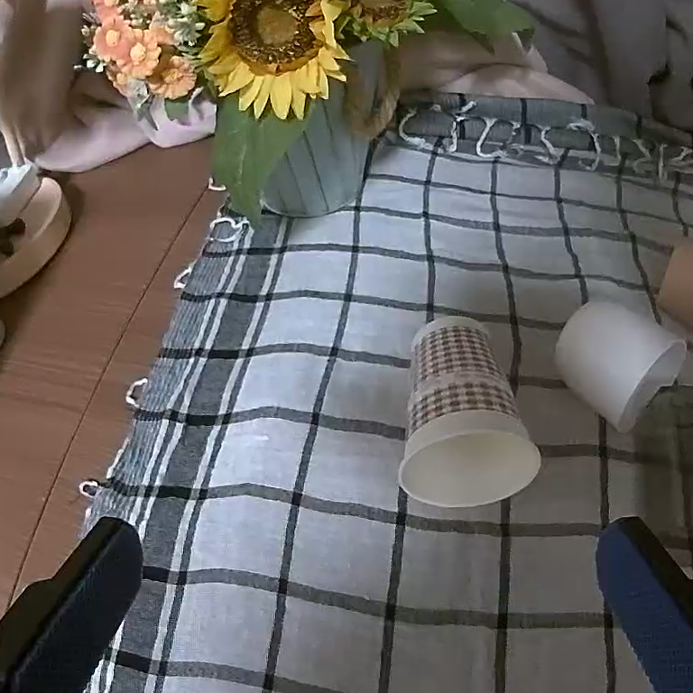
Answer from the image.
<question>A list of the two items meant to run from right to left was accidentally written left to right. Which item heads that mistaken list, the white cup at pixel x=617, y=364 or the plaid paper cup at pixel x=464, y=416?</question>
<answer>The plaid paper cup.</answer>
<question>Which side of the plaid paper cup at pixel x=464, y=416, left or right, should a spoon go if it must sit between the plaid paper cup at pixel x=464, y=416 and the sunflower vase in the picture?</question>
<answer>Left.</answer>
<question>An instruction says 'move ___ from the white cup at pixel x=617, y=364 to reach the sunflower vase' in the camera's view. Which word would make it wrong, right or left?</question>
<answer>Right.</answer>
